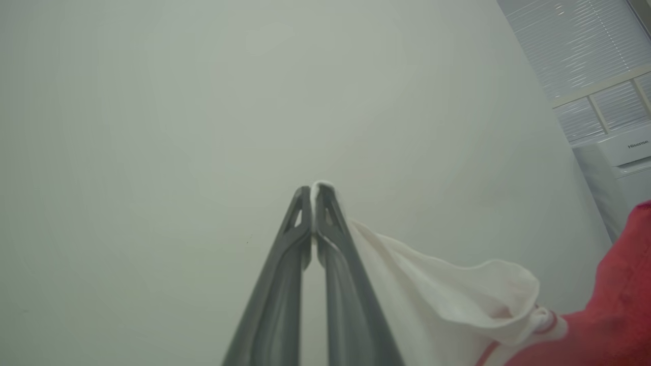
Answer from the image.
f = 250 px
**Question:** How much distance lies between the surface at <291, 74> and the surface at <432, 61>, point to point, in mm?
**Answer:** about 416 mm

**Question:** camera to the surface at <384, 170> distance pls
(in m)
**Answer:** about 0.621 m

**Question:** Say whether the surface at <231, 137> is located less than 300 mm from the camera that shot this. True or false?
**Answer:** false

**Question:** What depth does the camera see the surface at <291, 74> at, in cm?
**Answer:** about 62.4 cm

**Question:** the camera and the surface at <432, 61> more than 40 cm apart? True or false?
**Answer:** true

